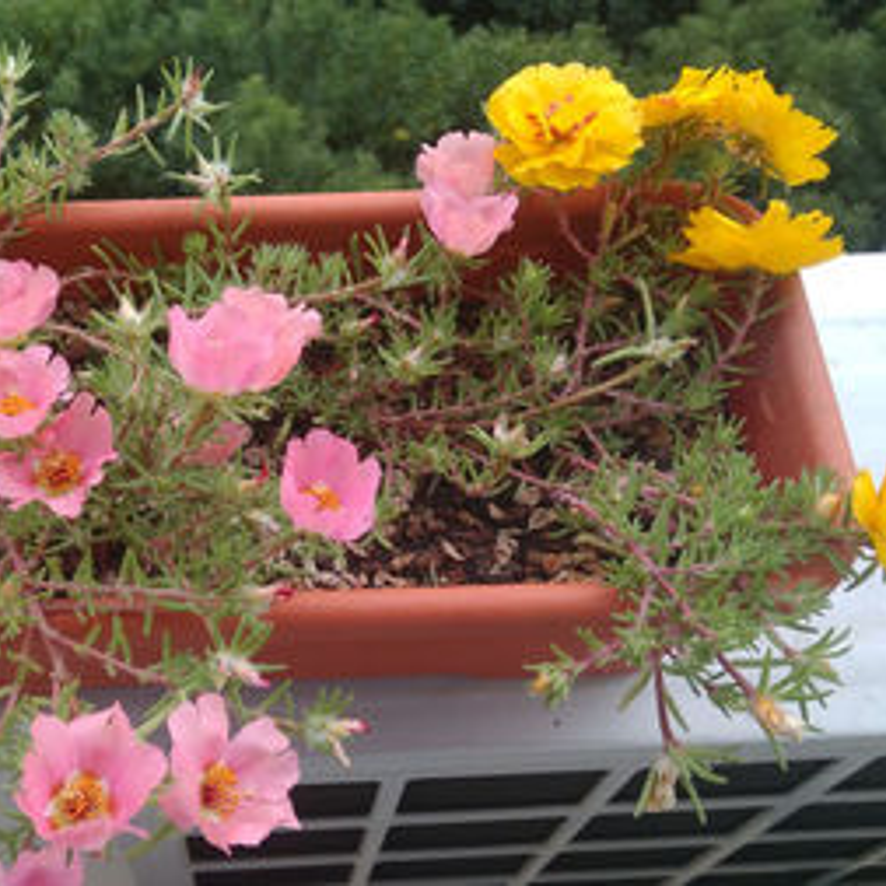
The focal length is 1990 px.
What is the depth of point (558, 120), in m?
0.772
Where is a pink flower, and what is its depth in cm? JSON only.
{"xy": [229, 775], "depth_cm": 67.2}
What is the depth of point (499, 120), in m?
0.782
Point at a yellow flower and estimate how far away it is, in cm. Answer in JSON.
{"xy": [747, 120], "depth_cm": 80.1}
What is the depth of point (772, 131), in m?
0.804
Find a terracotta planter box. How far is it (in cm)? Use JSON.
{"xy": [316, 614], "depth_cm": 76.8}
